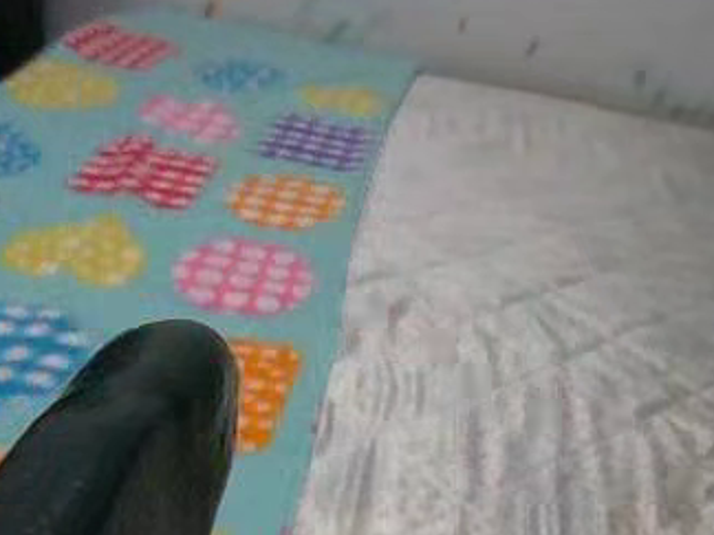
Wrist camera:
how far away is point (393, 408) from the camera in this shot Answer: Depth: 700 millimetres.
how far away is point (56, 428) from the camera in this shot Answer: Depth: 77 millimetres.
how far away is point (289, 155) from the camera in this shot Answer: Depth: 1080 millimetres.
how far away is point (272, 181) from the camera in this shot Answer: Depth: 1012 millimetres.
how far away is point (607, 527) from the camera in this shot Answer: Depth: 603 millimetres.
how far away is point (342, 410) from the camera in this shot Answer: Depth: 692 millimetres.
